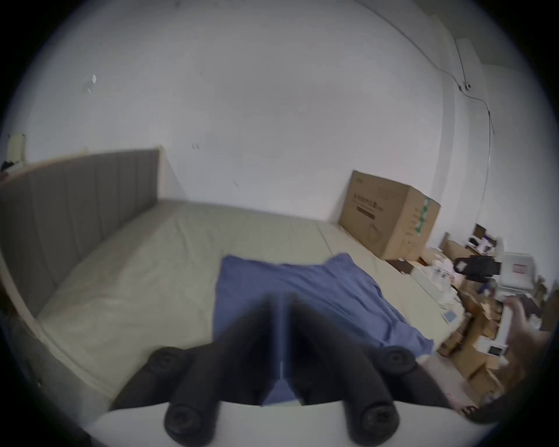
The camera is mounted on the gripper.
3D dist the point at [243, 219] to the point at [282, 94] - 95.3 cm
3D dist the point at [240, 305] to the point at [259, 192] - 90.8 cm
3D dist the point at [406, 125] to the point at [290, 205] - 155.0 cm
the point at [221, 245] distance from lens - 72.8 cm
the point at [259, 192]/the point at [240, 305] farther from lens - The point at [259, 192]
camera proximity the point at [243, 219] vs the point at [290, 205] - The point at [243, 219]
camera depth of the point at [282, 94] - 95.7 cm
the point at [406, 125] distance to camera - 120.5 cm
